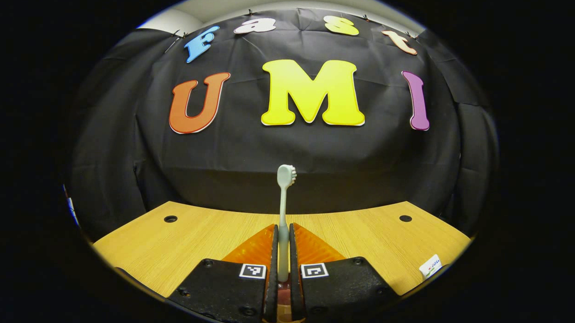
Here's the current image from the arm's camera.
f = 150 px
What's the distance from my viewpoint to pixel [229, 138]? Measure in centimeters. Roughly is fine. That's 45 centimeters.
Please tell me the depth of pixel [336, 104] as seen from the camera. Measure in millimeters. The camera is 424 millimeters from pixel [336, 104].
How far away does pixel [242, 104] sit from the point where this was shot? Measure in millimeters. Somewhere near 444 millimeters.
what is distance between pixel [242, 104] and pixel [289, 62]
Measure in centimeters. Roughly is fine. Best guess: 25 centimeters.
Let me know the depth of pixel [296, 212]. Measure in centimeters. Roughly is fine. It's 46 centimeters away.
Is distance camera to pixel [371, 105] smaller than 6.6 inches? No
